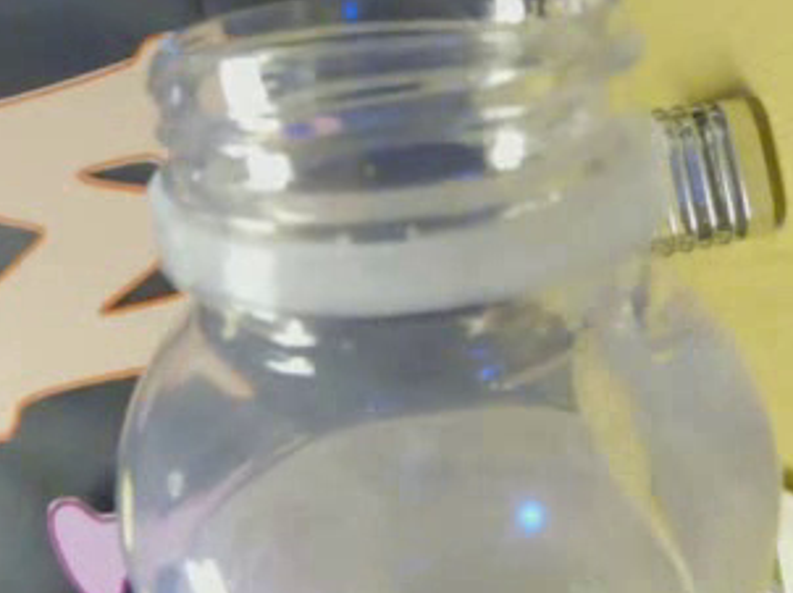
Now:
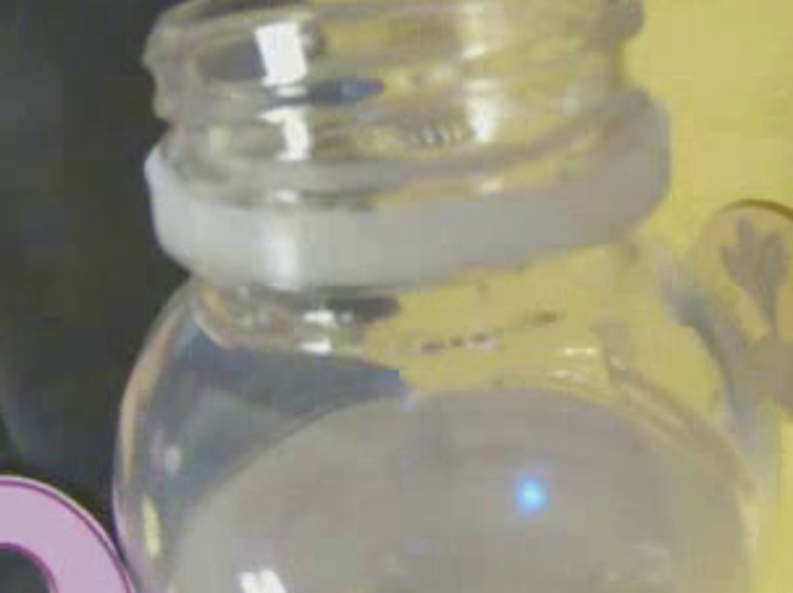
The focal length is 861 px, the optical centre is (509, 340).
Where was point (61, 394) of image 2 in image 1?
hidden
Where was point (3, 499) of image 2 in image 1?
hidden
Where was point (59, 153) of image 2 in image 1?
hidden
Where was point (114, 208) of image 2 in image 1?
hidden
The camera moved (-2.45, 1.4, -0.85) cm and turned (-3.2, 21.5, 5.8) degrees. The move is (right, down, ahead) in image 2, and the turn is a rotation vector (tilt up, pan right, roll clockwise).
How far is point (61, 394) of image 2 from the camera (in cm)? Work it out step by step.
Same point in image 1: hidden, so can't triangulate
Estimated depth ≈ 63.8 cm
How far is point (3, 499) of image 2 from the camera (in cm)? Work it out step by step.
Same point in image 1: hidden, so can't triangulate
Estimated depth ≈ 61.9 cm
